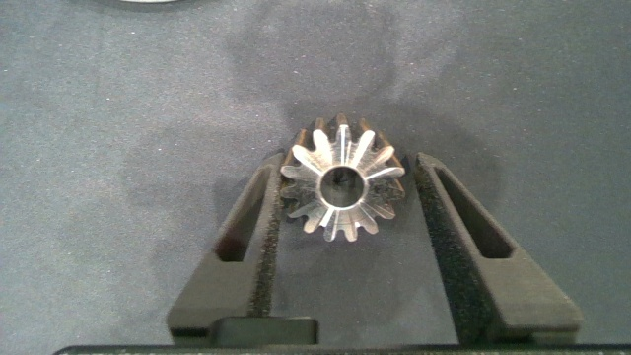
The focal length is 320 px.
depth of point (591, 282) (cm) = 14.4
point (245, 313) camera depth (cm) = 6.5
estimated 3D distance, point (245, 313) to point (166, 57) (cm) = 10.0
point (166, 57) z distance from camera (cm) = 11.9
